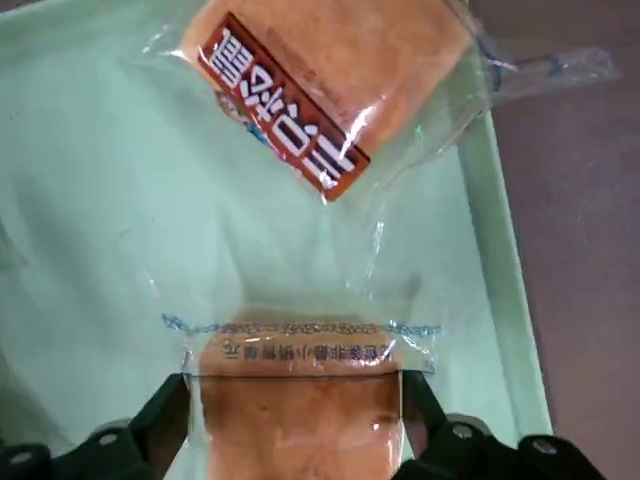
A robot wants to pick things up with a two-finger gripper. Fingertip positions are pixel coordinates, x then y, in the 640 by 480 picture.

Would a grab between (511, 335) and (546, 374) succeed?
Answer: No

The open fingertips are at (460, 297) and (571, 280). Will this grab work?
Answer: Yes

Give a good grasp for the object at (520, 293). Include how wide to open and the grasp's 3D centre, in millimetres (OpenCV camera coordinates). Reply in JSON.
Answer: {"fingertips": [[485, 283], [542, 270]], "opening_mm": 26, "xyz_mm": [86, 16, 173]}

